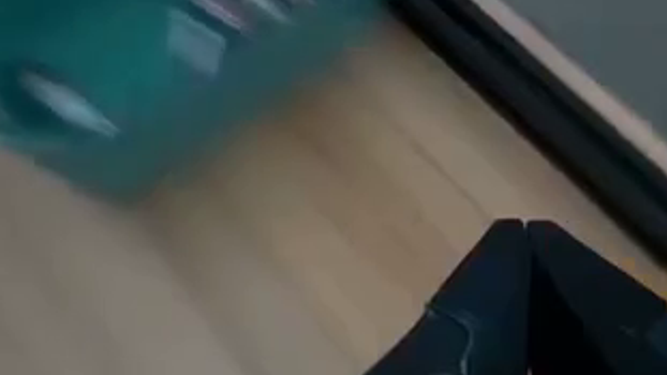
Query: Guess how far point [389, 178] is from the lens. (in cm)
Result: 25.9 cm
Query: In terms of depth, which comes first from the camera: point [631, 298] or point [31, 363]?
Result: point [631, 298]
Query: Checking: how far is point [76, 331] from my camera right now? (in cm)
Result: 24.9 cm
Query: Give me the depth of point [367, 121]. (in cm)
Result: 27.1 cm
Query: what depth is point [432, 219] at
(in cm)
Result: 25.1 cm
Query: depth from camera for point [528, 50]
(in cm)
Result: 25.8 cm
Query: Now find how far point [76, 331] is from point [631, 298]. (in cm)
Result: 21.3 cm
